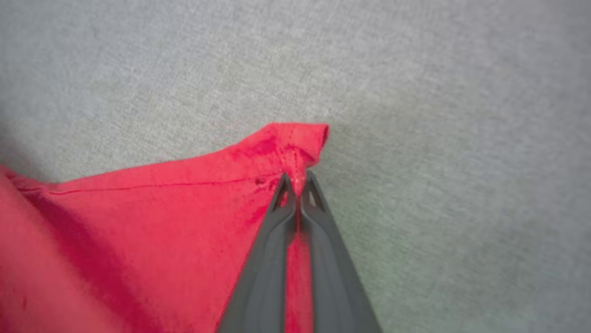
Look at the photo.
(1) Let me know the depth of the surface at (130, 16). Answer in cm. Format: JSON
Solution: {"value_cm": 15.1}
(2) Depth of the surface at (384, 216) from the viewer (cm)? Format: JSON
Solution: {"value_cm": 12.1}
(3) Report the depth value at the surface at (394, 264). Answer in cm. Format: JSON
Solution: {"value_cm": 12.0}
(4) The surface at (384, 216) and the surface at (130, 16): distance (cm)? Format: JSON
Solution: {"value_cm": 21.1}
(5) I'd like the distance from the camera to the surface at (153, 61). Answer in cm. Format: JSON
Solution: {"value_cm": 14.5}
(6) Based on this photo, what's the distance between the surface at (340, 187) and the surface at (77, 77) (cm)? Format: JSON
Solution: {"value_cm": 19.5}
